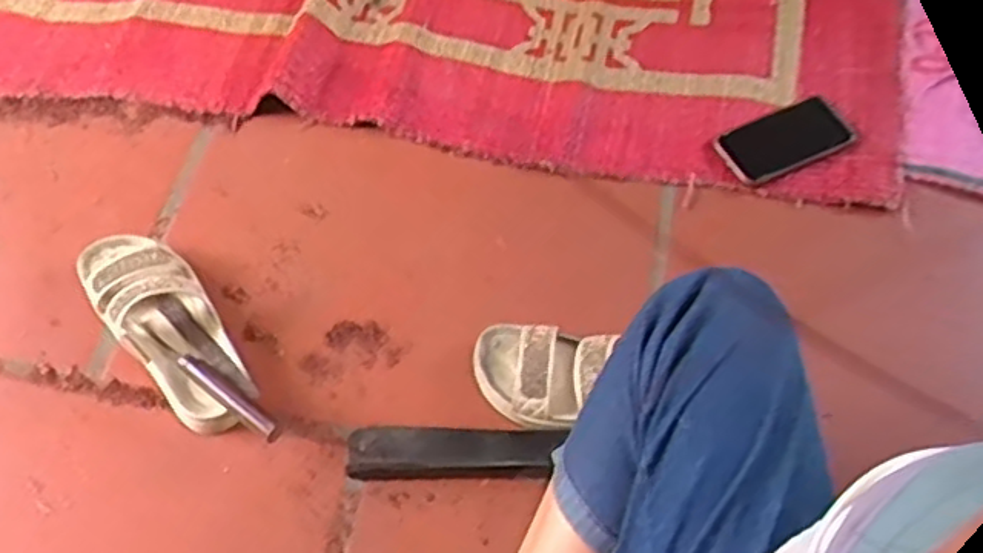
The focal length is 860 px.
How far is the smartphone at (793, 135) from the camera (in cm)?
97.6
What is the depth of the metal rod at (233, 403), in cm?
76.3
